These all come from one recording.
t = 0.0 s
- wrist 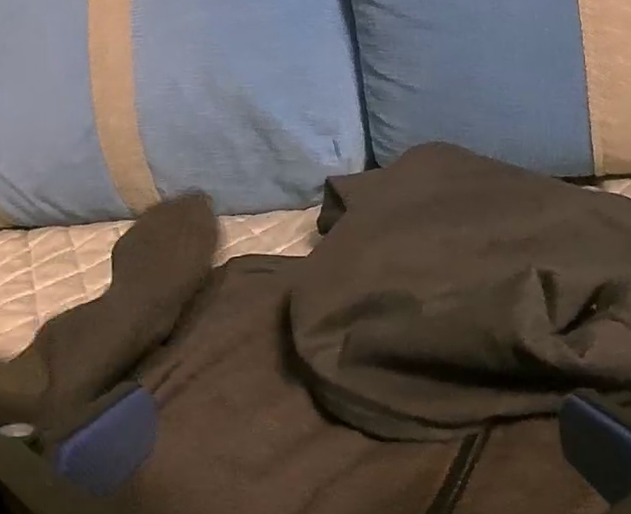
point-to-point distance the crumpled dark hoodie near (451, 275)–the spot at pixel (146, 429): 17 cm
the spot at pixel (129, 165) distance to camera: 50 cm
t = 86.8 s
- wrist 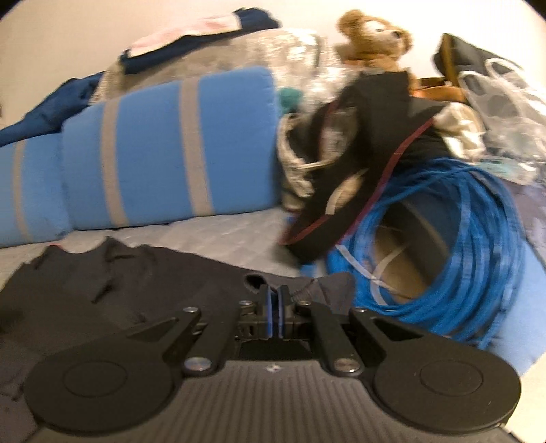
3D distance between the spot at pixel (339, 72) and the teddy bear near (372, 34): 27 cm
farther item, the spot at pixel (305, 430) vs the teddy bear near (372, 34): The teddy bear near (372, 34)
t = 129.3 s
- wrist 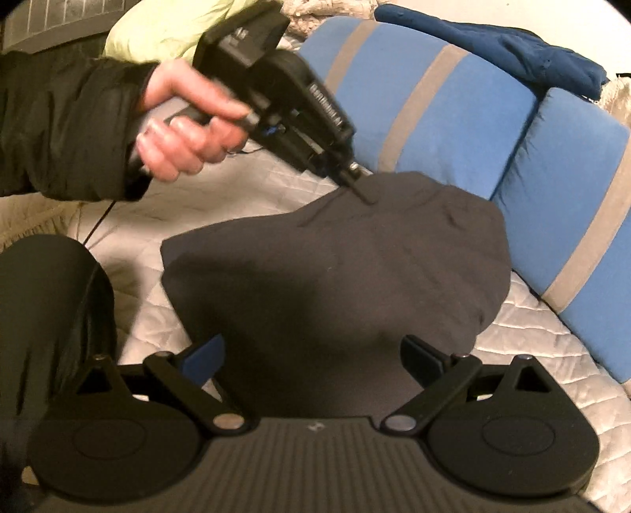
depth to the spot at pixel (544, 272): 32 cm
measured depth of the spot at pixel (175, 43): 41 cm
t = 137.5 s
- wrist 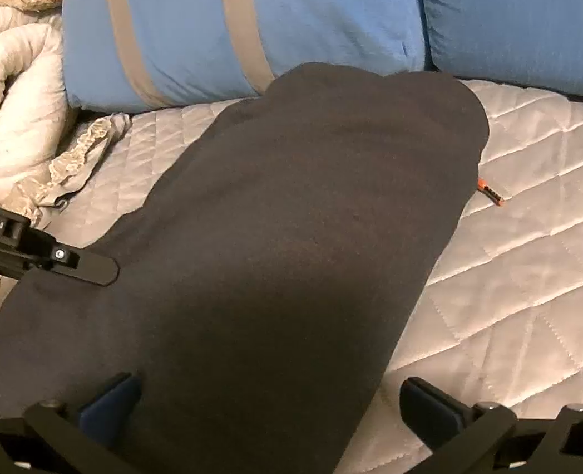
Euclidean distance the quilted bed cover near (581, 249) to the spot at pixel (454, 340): 10 cm
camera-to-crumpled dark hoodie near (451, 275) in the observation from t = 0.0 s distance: 27 cm
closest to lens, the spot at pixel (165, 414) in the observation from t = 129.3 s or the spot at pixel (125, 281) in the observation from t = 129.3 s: The spot at pixel (165, 414) in the observation from t = 129.3 s
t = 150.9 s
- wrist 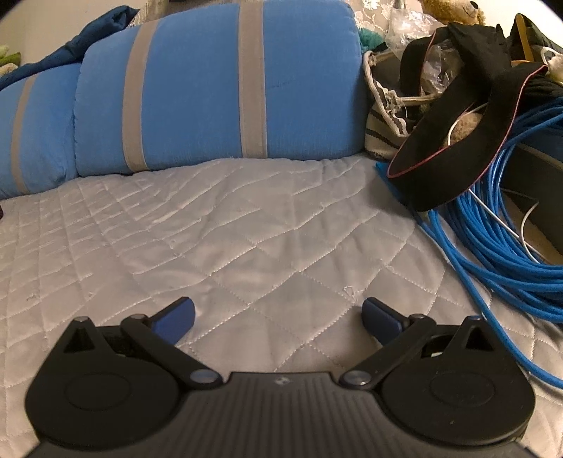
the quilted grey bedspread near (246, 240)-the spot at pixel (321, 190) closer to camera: The quilted grey bedspread near (246, 240)
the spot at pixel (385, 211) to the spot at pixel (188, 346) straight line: 22 cm
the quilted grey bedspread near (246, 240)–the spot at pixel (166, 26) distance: 42 cm
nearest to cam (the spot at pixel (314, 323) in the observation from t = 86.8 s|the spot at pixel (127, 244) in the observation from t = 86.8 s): The spot at pixel (314, 323) in the observation from t = 86.8 s
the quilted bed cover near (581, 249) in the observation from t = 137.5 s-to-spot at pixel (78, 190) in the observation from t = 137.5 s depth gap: 31 cm
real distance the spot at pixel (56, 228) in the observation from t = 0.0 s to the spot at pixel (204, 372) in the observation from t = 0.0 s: 33 cm
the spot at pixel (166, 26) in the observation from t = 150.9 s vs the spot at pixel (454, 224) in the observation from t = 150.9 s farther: The spot at pixel (166, 26) in the observation from t = 150.9 s
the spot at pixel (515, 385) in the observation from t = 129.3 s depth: 6 cm
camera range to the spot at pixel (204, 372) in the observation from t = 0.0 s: 31 cm
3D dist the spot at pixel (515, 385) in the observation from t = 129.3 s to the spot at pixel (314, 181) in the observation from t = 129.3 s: 47 cm
